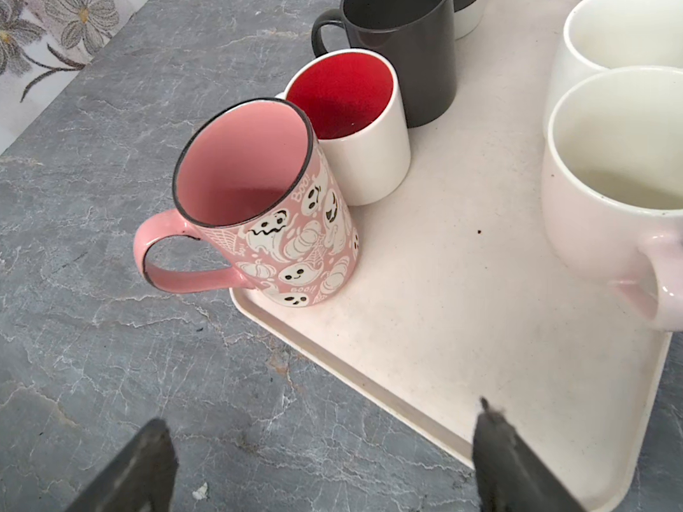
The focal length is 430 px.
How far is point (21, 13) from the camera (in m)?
0.58
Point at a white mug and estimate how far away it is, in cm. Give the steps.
Position in the image: (344, 89)
Opposite edges: (320, 56), (400, 182)
Apparent span = √((400 − 320)² + (182 − 56)²) = 149 px
Physical span ≈ 10.8 cm
Distance = focal length × physical span ÷ apparent span = 430 × 10.8 ÷ 149 = 31.2 cm
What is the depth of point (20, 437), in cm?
33.7
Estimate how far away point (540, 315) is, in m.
0.26
